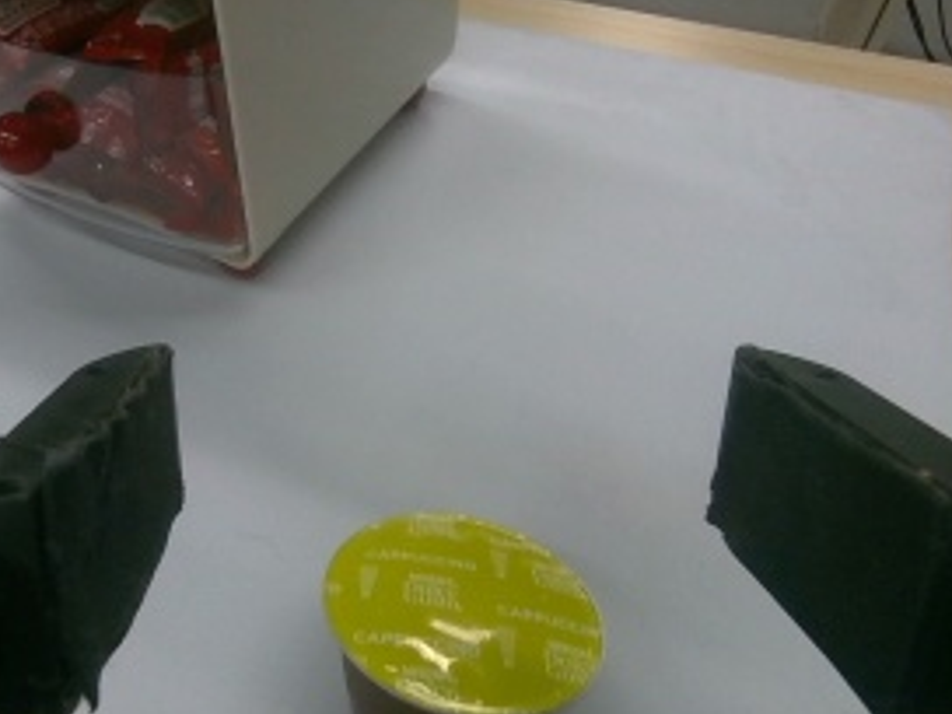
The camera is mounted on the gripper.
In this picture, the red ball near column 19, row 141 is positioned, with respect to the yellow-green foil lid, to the left.
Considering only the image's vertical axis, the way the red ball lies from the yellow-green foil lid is up.
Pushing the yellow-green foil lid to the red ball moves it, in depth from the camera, farther
